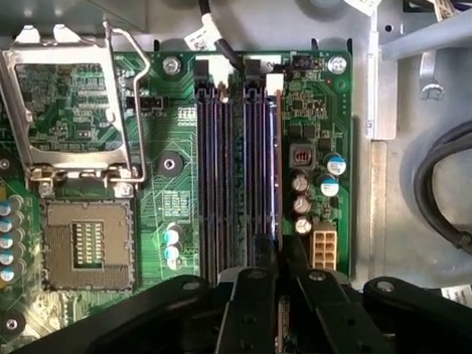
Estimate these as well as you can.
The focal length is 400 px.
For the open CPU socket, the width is 4.0 centimetres.
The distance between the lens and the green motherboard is 17.7 centimetres.
